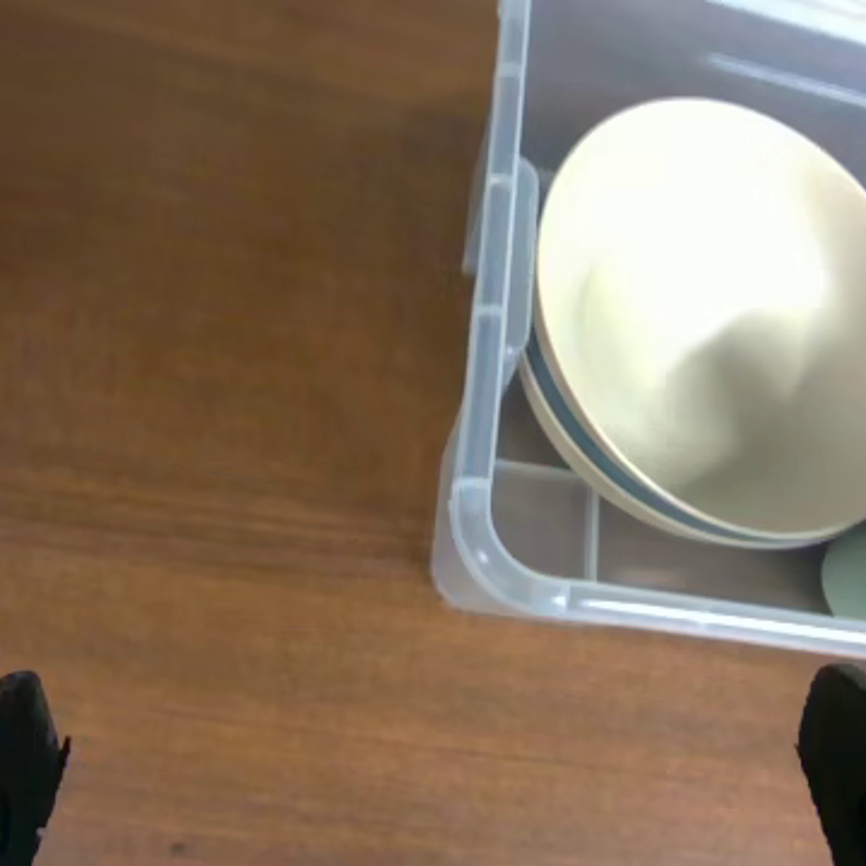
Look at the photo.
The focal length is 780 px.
<question>Would the large bowl at 737,345 remain out ahead of the end effector after it moves 20 cm forward? Answer yes or no.</question>
<answer>yes</answer>
<question>Tell me whether the large bowl at 737,345 is left or right of the end effector. Tell me briefly.</question>
<answer>It's right for the large bowl at 737,345.</answer>
